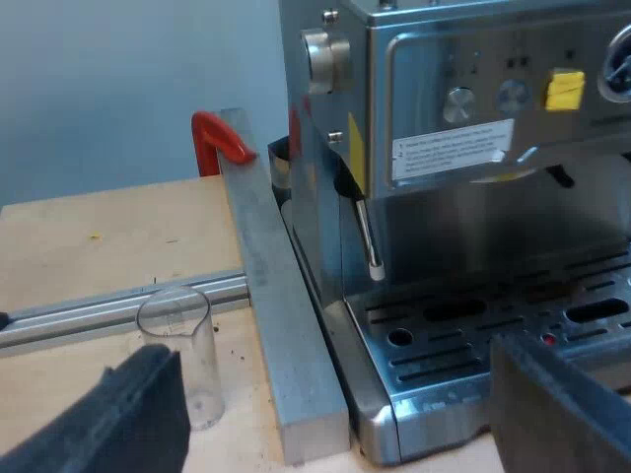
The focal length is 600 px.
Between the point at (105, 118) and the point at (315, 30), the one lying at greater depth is the point at (105, 118).
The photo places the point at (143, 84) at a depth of 1013 mm.
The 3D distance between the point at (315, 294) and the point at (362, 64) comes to 271 mm.
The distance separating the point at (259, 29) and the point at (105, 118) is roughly 303 mm.
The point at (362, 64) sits 308 mm from the camera.
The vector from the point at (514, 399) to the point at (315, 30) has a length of 309 mm.
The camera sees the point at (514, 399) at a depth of 108 mm.
